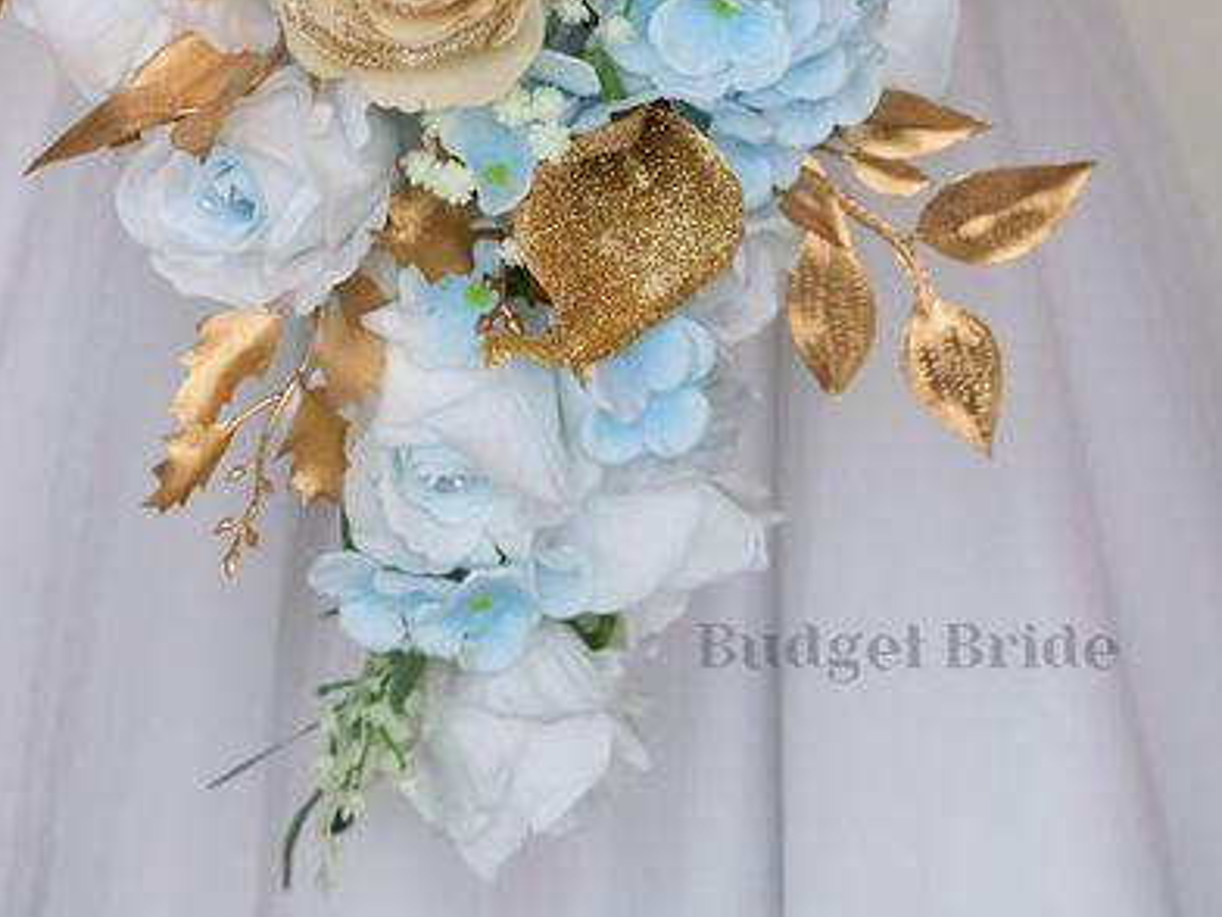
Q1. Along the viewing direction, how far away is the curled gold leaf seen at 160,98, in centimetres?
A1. 111.0 cm.

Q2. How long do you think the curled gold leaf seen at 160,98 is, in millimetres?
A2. 65 mm.

